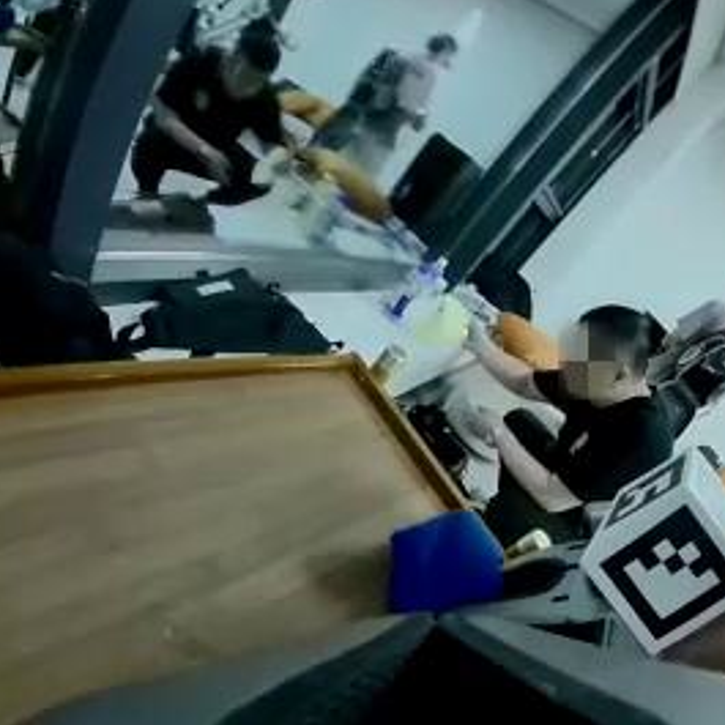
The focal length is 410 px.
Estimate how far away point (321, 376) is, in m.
0.388
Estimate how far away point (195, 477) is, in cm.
24.3
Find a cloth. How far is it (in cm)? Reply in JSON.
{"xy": [441, 559], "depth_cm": 27.6}
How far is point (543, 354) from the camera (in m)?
1.625
